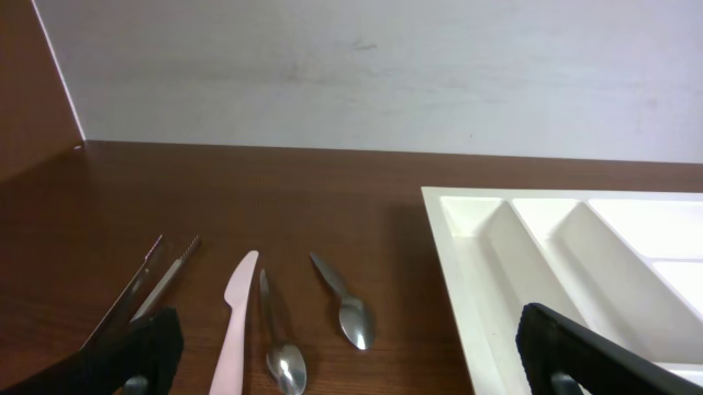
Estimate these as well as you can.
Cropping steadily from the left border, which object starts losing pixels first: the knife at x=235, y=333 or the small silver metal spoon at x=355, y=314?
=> the knife
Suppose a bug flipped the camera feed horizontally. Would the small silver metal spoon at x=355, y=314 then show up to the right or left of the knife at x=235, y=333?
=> left
